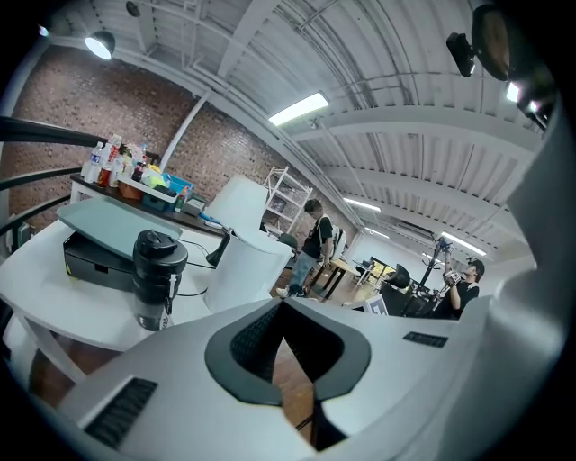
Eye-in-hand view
Prompt: Is it the case that the point at 332,149 lies farther from the camera than the point at 346,224? True or false?
Response: false

Prompt: Is it the case that the point at 295,149 lies farther from the camera than the point at 211,122? True or false?
Response: true

Prompt: Is it the case that the point at 204,306 lies farther from the camera than the point at 287,147? True or false?
Response: false

Prompt: Not the pixel distance, the real one: how far is the point at 295,149 from the point at 287,147?
Response: It's about 0.24 metres.

Prompt: Report the depth value at the point at 391,280.
Response: Close to 0.84 metres.

Prompt: I want to know how far the point at 391,280 is from the point at 211,122.
Response: Roughly 3.60 metres in a straight line.

